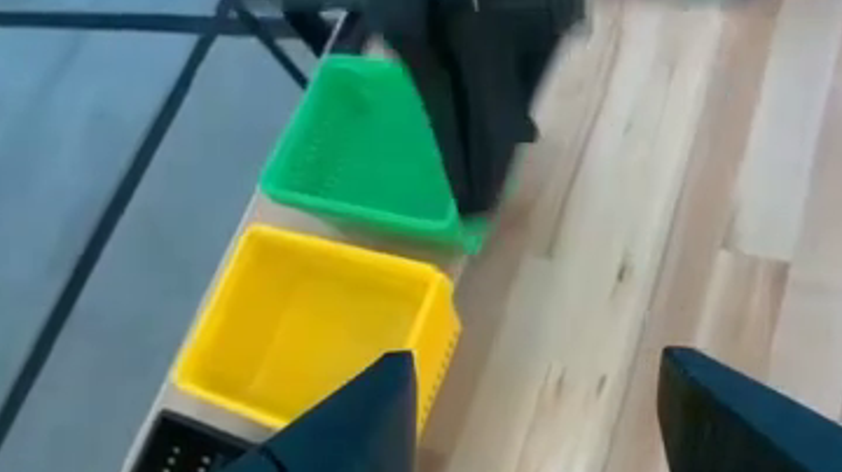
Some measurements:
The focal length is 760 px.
The sideways correction needed to align the end effector with the black basket @ (190, 452) is 7.3 in left.
The separation between the fingertips and the yellow basket @ (321, 302) measures 17.2 in.
For the fingertips to be even with the black basket @ (190, 452), the arm must advance 12.2 in.
